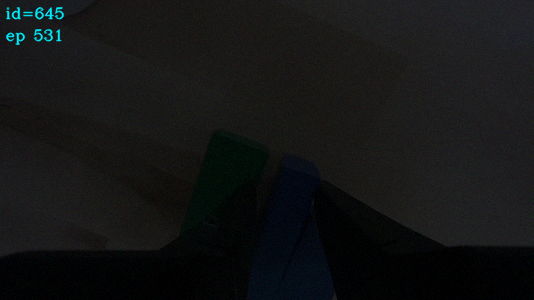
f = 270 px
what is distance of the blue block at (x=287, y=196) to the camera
10.4 cm
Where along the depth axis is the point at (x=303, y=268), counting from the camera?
10.9 cm
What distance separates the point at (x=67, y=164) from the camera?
13.1 cm
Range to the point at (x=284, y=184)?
10.3 cm
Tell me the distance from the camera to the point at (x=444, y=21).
11.2 cm
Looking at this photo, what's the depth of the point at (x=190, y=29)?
11.8 cm
